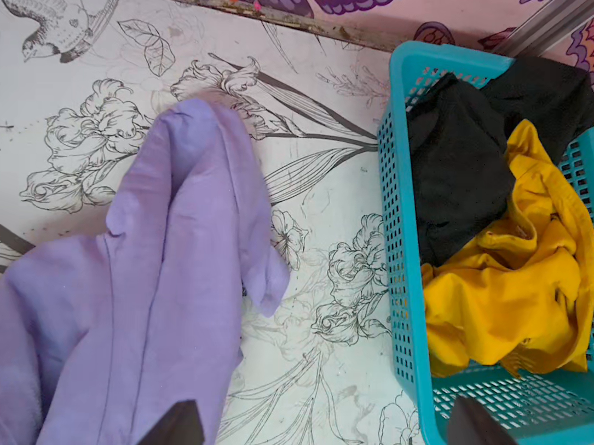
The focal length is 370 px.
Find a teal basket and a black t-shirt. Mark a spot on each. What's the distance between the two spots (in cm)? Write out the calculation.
Teal basket: at (531, 419), depth ≈ 33.8 cm
Black t-shirt: at (462, 174), depth ≈ 36.0 cm
Difference across the image ≈ 21.9 cm
Depth difference = 36.0 - 33.8 = 2.2 cm
Distance = √(difference across the image² + depth difference²) = √(21.9² + 2.2²) = 22.0 cm
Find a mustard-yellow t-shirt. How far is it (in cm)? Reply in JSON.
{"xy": [507, 299], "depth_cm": 33.4}
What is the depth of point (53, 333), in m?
0.28
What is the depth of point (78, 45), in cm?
36.0
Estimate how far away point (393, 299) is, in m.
0.39
